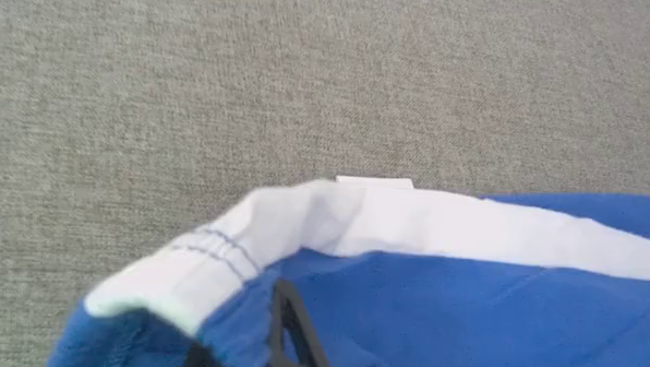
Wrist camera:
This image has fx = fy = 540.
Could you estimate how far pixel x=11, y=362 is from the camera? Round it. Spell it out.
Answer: twelve centimetres
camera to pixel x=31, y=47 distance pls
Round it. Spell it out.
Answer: fifteen centimetres
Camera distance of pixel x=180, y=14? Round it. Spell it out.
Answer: seventeen centimetres
